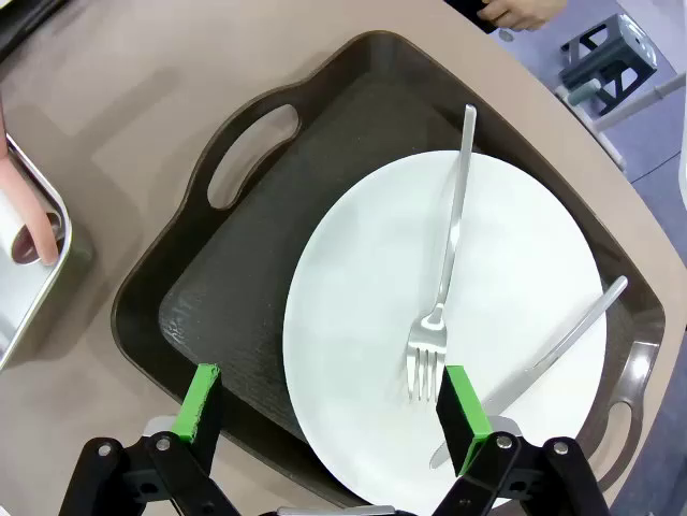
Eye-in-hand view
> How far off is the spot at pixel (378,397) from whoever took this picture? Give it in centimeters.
The spot at pixel (378,397) sits about 22.9 centimeters away.
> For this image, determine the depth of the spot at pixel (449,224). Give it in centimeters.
It's 25.0 centimeters away.
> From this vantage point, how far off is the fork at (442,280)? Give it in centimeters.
That's 24.6 centimeters.
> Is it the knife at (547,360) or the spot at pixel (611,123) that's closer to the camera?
The knife at (547,360) is closest.
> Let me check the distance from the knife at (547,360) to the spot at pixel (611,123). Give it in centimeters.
approx 165.1 centimeters
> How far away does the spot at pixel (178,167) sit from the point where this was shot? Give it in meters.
It's roughly 0.238 meters from the lens.
